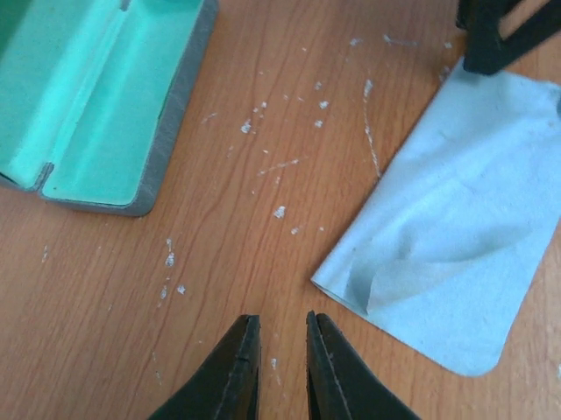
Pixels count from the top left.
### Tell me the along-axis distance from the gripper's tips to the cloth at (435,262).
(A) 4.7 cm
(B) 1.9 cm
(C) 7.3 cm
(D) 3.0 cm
(A)

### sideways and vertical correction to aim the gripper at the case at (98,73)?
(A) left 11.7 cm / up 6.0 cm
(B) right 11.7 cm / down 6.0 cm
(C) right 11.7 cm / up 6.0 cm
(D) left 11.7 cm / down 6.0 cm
(A)

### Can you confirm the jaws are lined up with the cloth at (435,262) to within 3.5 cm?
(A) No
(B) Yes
(A)

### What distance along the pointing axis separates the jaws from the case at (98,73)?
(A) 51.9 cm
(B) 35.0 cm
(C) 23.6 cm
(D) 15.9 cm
(D)

